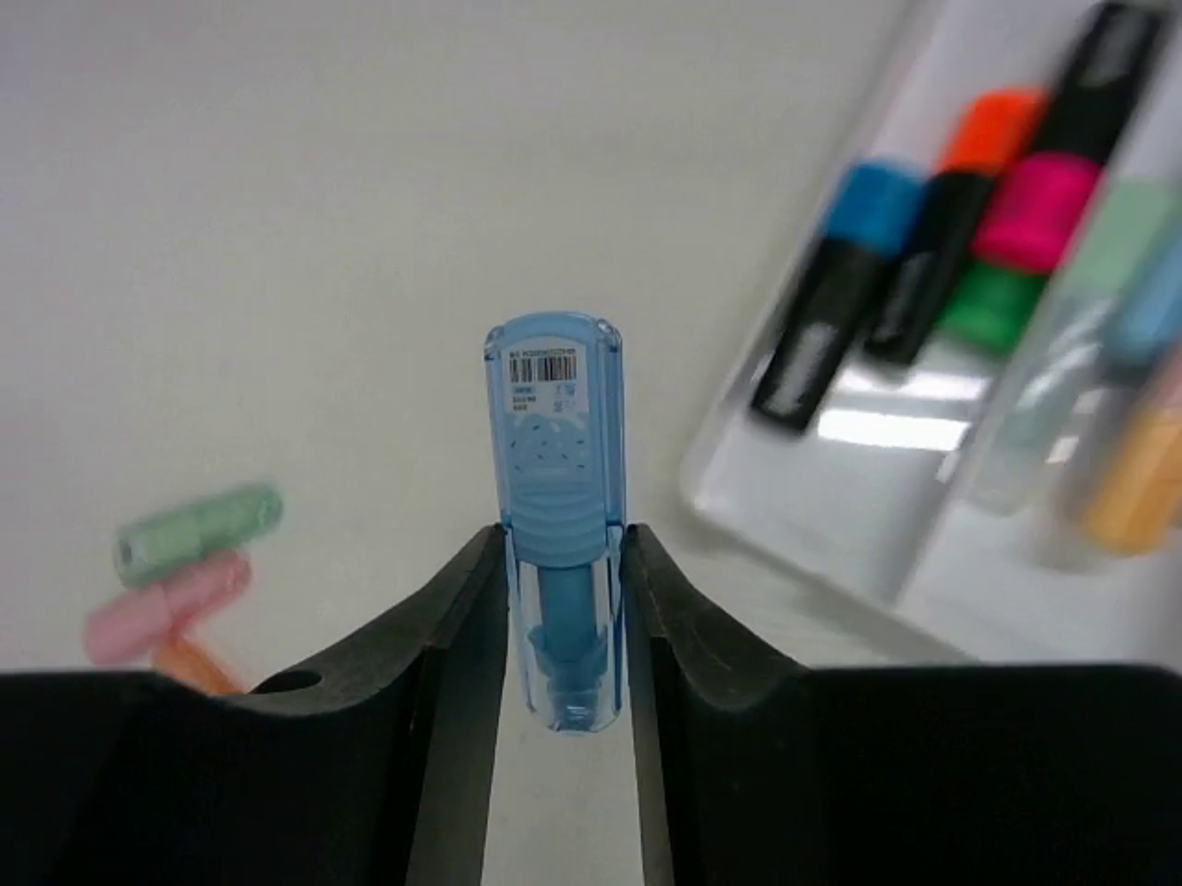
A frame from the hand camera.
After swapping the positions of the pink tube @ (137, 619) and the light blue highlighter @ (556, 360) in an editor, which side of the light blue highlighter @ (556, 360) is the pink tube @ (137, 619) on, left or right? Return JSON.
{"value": "right"}
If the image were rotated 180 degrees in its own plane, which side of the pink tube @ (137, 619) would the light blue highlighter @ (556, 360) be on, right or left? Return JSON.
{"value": "left"}
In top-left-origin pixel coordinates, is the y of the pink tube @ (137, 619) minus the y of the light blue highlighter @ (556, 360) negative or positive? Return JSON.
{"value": "positive"}
